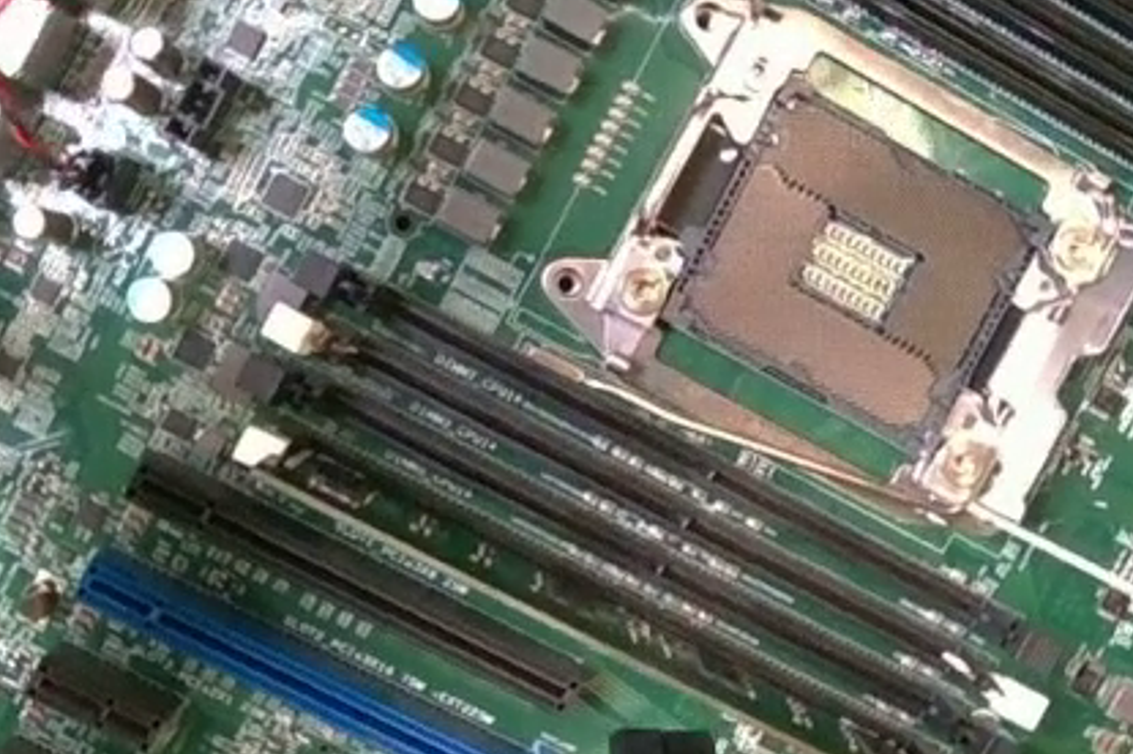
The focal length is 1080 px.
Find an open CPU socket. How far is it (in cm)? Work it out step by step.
Position in the image: (844, 263)
Edges: (788, 385), (946, 89)
Size in the image = sqrt((946 - 788)^2 + (385 - 89)^2) = 336 px
True size: about 6.5 cm
Distance from the camera = focal length * true size / size in the image = 1080 * 6.5 / 336 = 20.9 cm
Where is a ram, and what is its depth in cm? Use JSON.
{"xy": [640, 482], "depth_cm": 20.8}
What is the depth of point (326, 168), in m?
0.20
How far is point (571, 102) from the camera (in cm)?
20.4
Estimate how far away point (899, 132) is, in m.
0.21
